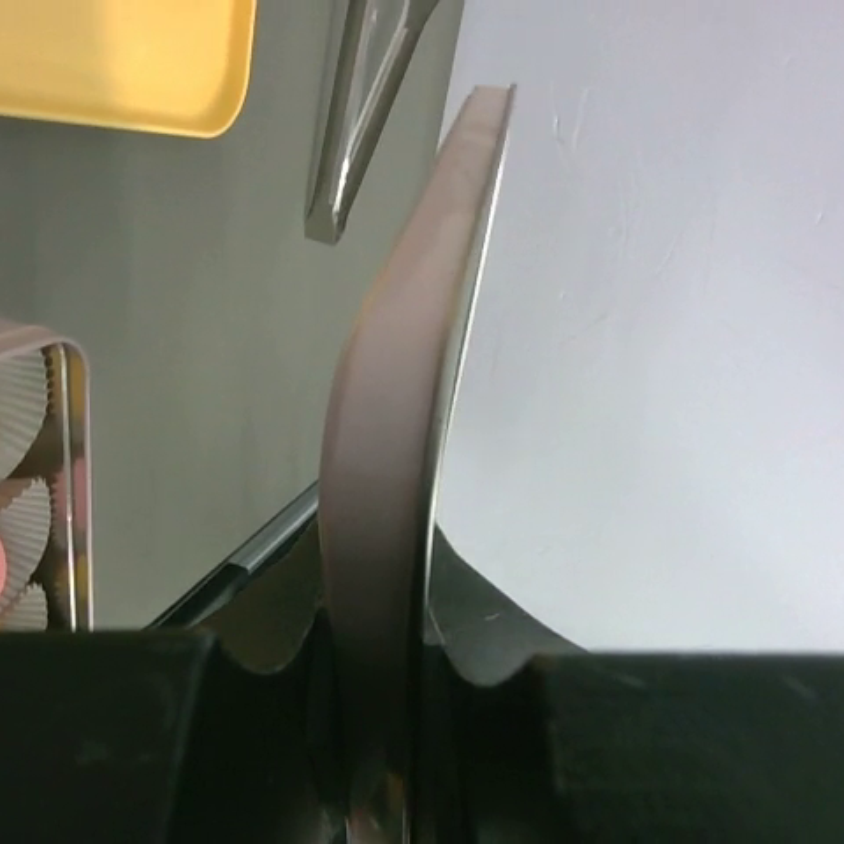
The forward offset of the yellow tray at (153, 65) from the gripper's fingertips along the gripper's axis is 25 cm.
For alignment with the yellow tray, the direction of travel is left.
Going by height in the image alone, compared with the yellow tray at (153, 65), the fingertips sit lower.
